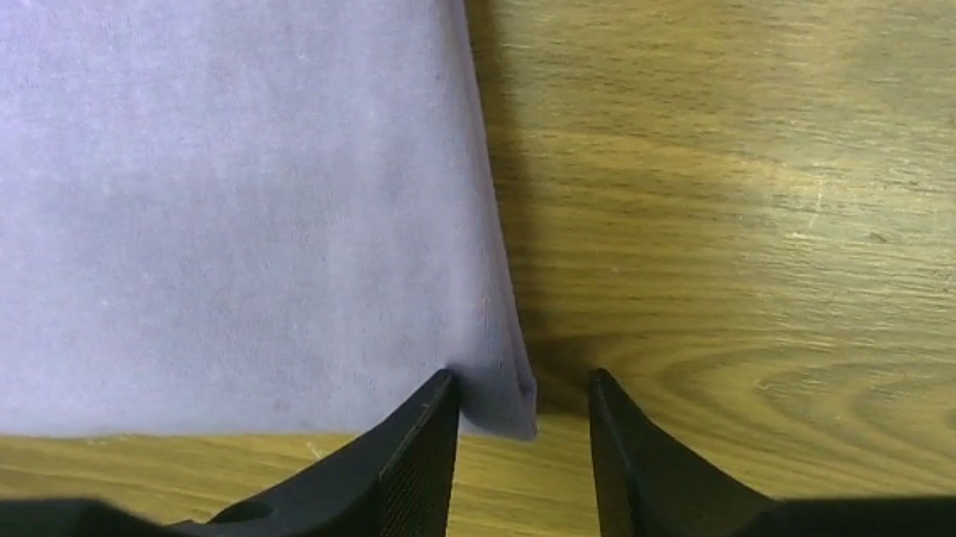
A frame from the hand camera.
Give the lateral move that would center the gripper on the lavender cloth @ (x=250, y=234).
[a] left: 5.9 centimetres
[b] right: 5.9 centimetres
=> a
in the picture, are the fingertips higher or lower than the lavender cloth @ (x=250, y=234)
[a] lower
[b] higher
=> a
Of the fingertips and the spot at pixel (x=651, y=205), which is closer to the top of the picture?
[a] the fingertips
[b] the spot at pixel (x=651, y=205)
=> b
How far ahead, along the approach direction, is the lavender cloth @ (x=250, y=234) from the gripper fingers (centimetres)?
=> 2.4 centimetres.
